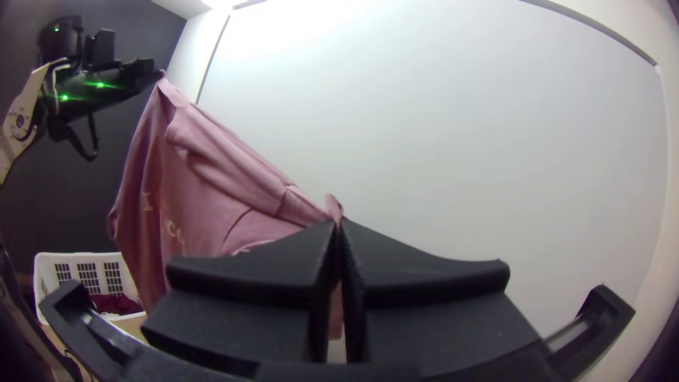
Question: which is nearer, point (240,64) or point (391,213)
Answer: point (391,213)

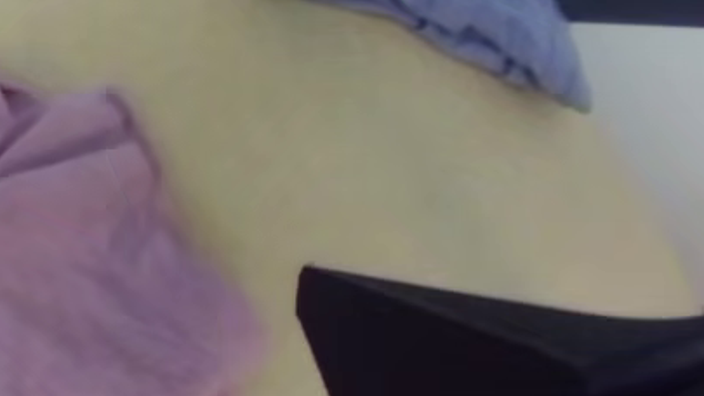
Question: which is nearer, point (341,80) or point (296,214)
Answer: point (296,214)

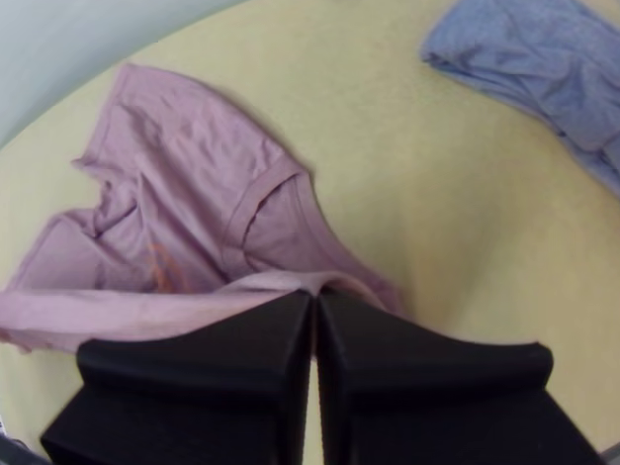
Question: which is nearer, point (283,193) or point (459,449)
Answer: point (459,449)

